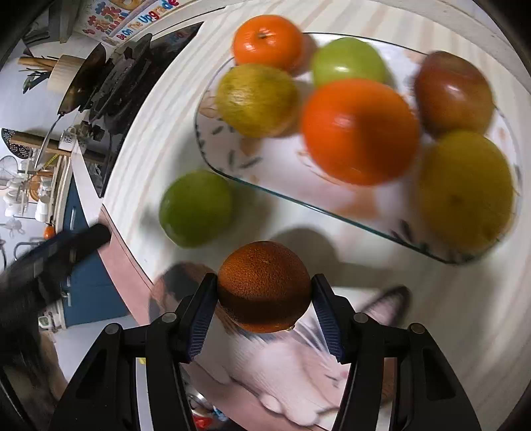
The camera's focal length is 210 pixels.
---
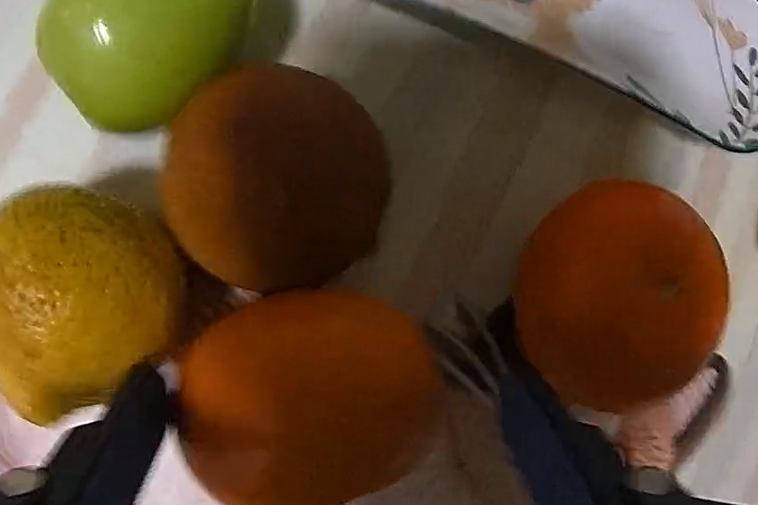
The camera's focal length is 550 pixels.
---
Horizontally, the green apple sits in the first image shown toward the right.
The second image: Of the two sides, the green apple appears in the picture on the left.
